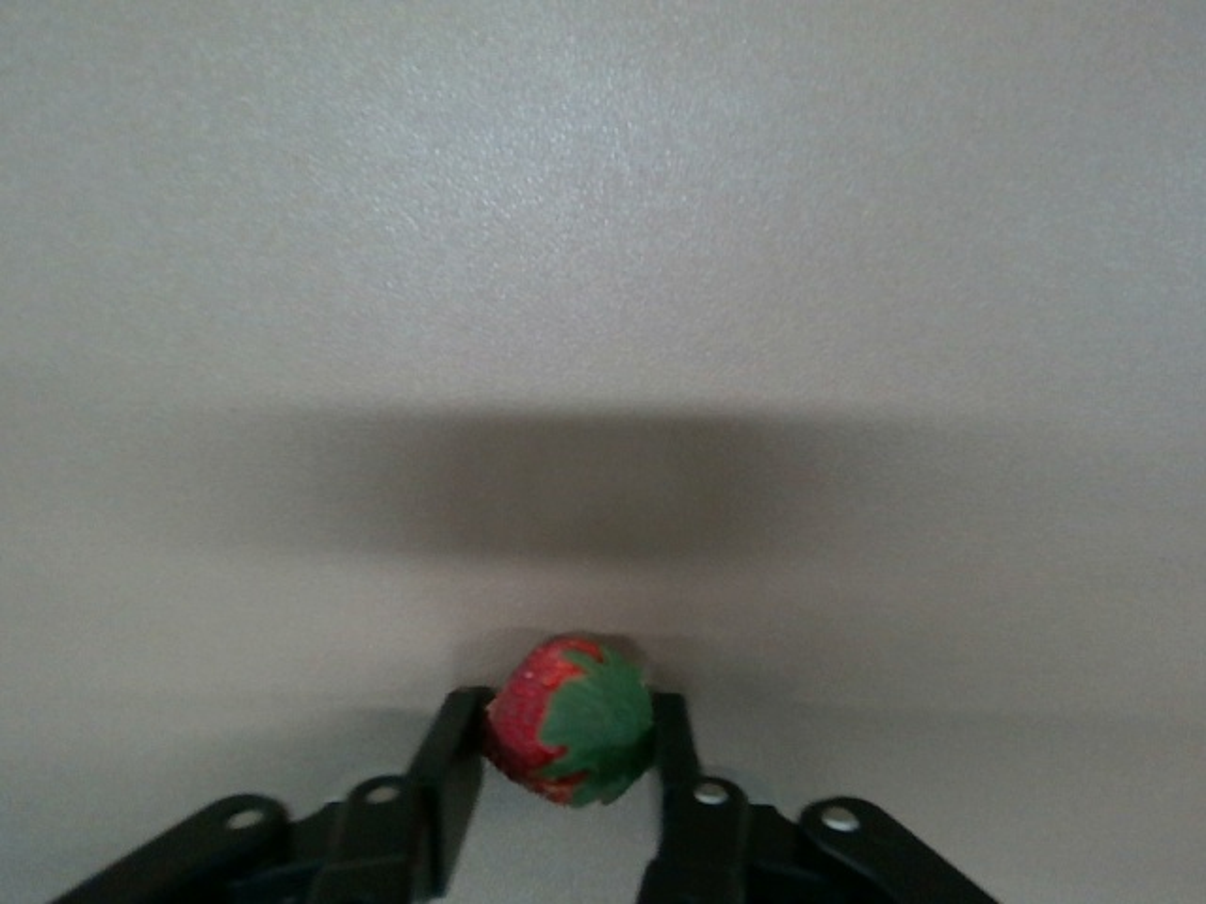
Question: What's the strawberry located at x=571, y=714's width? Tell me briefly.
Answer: 32mm

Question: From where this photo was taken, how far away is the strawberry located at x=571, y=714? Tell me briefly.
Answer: It's about 137mm away.

